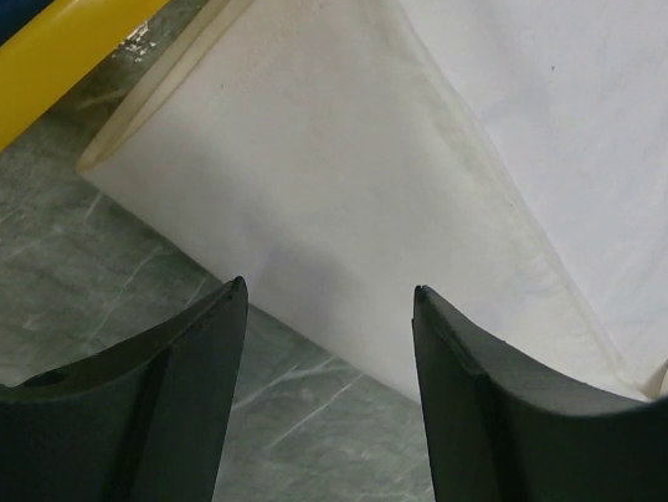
Is point x=349, y=369 at less than 20 inches from the camera?
Answer: yes
Of the two, point x=662, y=291 and point x=55, y=261, which one is farther back?
Answer: point x=662, y=291
quick check: point x=609, y=240 or point x=396, y=250 closer to cam?
Answer: point x=396, y=250
Point x=623, y=322 — depth, in inches? Leave out the unit.
Answer: 13.1
What's the depth to point x=610, y=347, in inches? Leave out the unit.
Answer: 13.1
